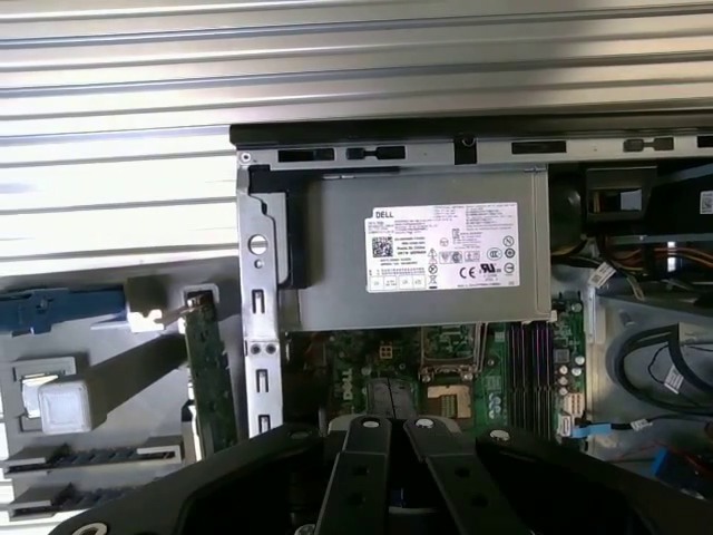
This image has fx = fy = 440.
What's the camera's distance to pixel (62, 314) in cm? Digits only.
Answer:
26.9
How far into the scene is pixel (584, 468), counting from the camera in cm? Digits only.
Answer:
9.4
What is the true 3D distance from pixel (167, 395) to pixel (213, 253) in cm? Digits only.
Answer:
12.7
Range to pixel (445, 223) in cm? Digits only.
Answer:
22.3
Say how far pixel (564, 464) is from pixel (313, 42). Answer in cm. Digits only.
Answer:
36.9
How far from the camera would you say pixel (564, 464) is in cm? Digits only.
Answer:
9.6
